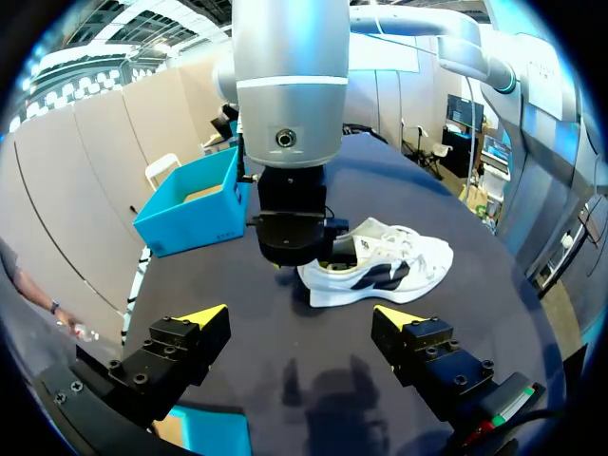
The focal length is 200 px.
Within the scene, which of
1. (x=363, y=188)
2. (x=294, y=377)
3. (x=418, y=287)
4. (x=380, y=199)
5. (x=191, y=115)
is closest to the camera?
(x=294, y=377)

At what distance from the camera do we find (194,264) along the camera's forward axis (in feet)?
1.489

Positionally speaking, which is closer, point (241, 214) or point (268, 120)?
point (268, 120)

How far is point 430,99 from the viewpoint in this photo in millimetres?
1650

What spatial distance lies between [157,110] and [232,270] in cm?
256.7

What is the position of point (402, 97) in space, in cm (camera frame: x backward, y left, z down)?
(-169.3, -114.2, -154.8)

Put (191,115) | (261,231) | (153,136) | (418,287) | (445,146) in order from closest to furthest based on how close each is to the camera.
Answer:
1. (261,231)
2. (418,287)
3. (445,146)
4. (153,136)
5. (191,115)

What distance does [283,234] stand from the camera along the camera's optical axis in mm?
188

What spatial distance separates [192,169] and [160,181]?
1926mm

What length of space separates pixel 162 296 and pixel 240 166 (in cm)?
39.3

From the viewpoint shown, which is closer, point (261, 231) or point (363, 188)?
point (261, 231)

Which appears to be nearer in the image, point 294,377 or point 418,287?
point 294,377

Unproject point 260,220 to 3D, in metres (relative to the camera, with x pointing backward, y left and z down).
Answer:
(-0.201, 0.042, -0.012)

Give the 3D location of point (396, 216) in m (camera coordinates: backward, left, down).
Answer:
(-0.467, -0.238, -0.043)

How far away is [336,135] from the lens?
0.503ft

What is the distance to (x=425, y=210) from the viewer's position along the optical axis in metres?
0.464

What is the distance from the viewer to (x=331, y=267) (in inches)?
13.14

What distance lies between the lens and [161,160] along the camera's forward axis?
185.9 cm

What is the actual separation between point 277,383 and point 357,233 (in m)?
0.267

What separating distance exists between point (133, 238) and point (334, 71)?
2252 mm

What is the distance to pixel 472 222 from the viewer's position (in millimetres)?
397

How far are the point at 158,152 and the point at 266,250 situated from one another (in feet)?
8.654

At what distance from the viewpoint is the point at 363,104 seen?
72.21 inches
